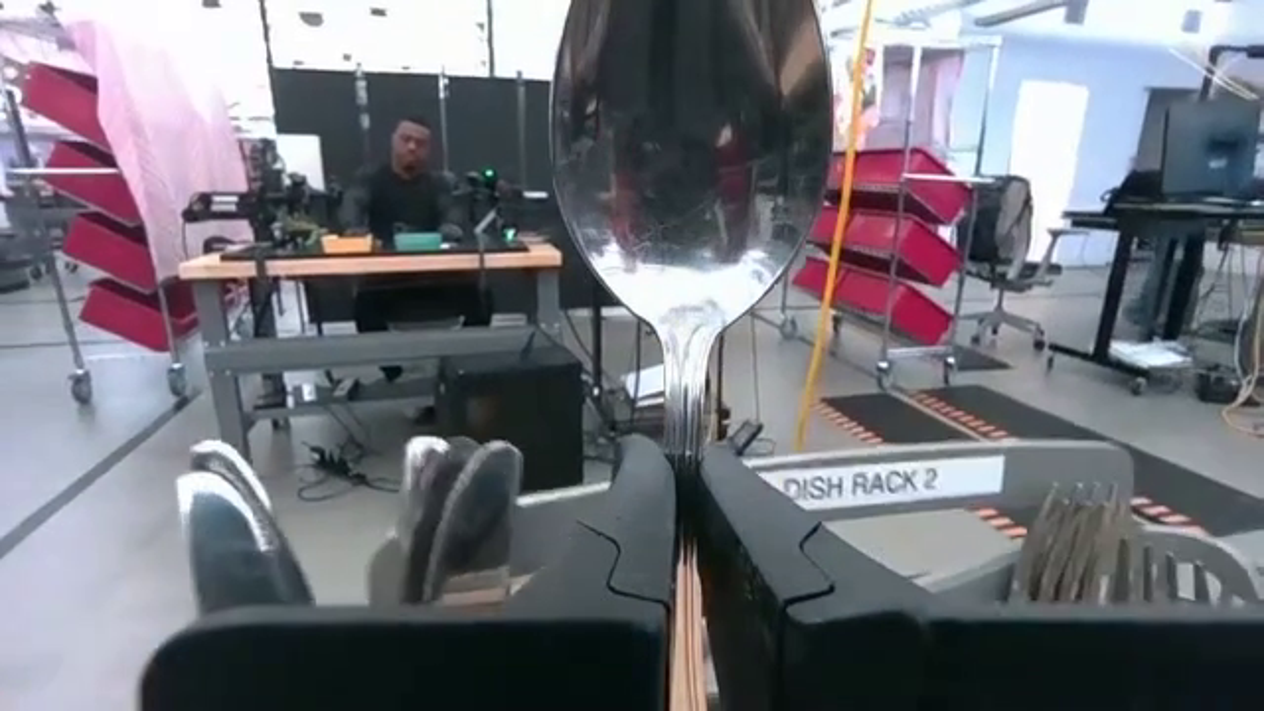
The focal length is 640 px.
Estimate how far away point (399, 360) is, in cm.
225.6
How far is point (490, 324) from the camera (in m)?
2.44
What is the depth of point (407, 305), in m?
2.38
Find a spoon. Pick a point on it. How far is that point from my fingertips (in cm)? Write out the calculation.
Where the fingertips would meet: at (696, 474), depth ≈ 11.0 cm
Spoon: at (688, 168), depth ≈ 10.0 cm
Ahead = object depth - fingertip depth = 10.0 - 11.0 = -1.0 cm
Right of the fingertips ≈ -0.2 cm
Down from the fingertips ≈ -4.9 cm
Total distance = sqrt(ahead^2 + right^2 + down^2) = sqrt((-1.0)^2 + (-0.2)^2 + (-4.9)^2) = 5.0 cm
